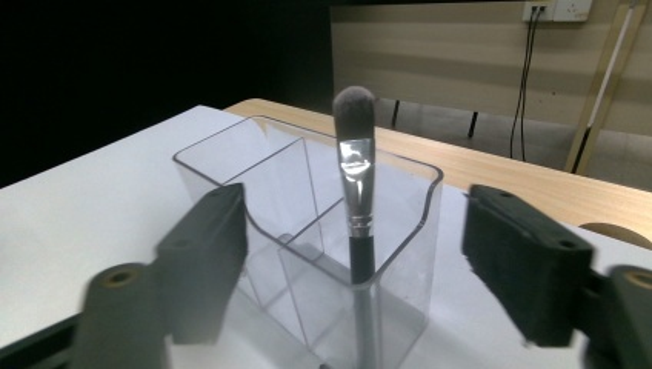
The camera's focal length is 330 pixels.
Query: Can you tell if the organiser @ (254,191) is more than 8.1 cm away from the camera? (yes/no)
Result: Yes.
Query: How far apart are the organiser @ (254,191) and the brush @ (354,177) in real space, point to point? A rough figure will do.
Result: About 6 cm.
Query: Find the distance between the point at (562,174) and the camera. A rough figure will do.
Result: About 31 cm.
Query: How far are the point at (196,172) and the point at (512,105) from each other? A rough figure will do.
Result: About 132 cm.
